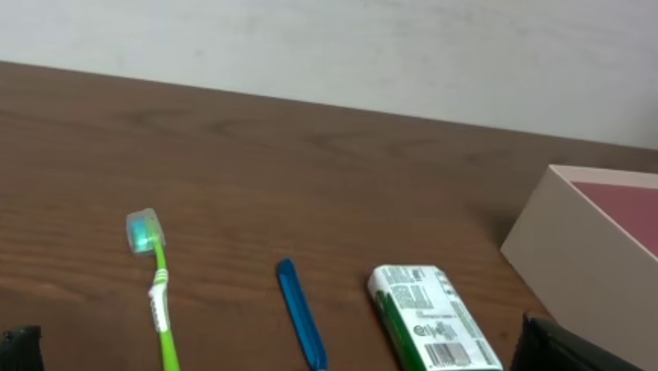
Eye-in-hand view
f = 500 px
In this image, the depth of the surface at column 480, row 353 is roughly 311mm.
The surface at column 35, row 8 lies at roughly 492mm from the camera.
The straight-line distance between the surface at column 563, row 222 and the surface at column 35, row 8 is 546mm.
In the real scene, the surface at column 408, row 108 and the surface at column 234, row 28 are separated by 256mm, point to point.
